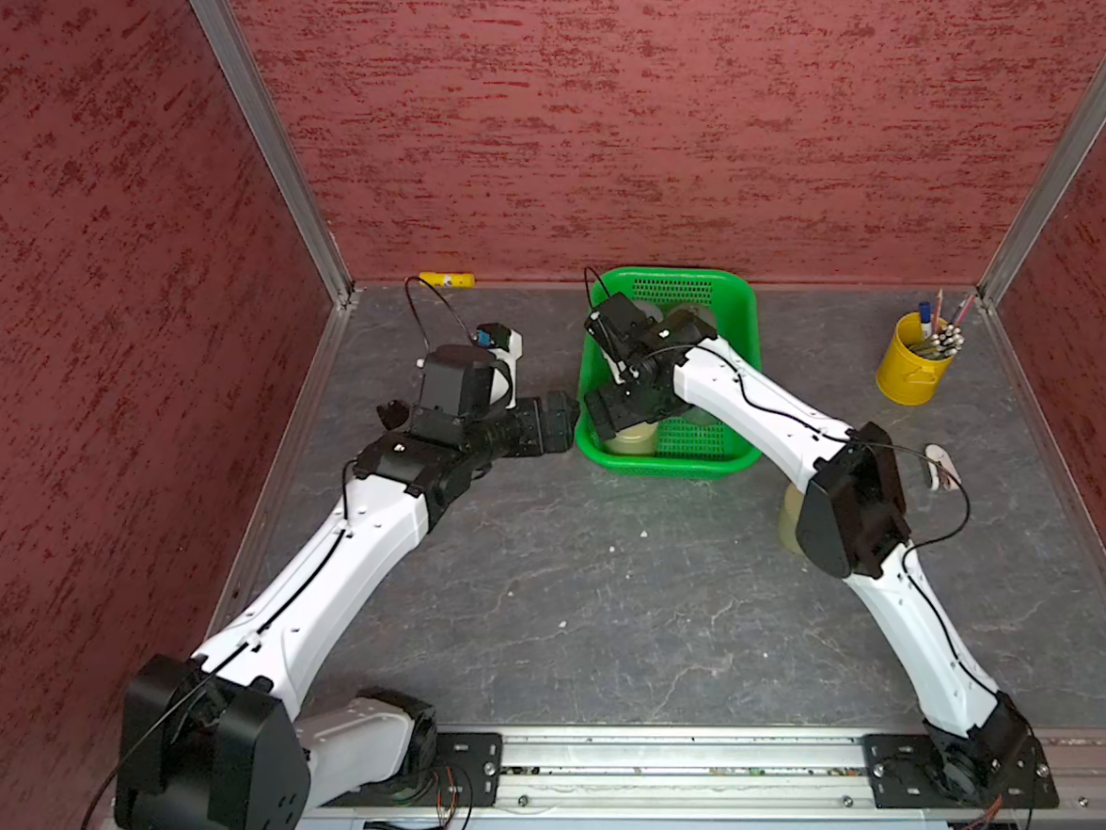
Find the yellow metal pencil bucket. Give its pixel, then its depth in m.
(906, 375), 1.018 m
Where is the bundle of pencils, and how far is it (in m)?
(940, 339), 0.941 m
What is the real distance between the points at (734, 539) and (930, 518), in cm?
28.1
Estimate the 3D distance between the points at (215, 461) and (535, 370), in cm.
46.1
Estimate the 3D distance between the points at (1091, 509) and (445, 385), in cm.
96.2
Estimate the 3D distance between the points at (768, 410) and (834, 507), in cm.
10.7
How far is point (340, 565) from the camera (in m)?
0.488
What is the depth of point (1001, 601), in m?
0.885
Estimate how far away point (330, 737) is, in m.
0.533
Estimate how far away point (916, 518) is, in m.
0.958
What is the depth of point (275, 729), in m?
0.397
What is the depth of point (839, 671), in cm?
82.8
